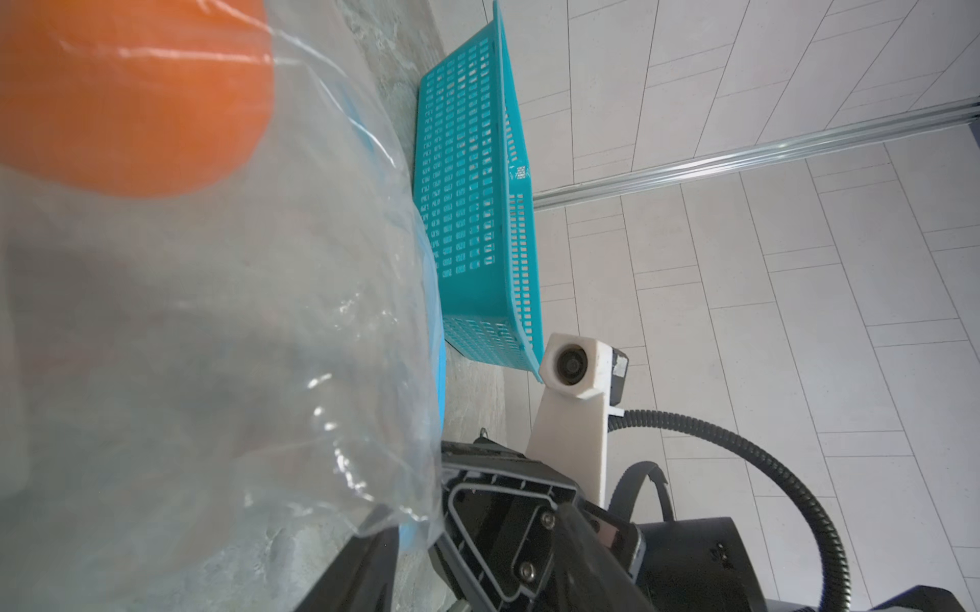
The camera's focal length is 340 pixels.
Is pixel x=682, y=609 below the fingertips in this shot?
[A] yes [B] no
A
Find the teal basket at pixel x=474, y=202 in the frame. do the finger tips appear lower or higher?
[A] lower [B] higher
A
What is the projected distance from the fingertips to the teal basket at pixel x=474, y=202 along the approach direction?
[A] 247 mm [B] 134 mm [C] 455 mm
A
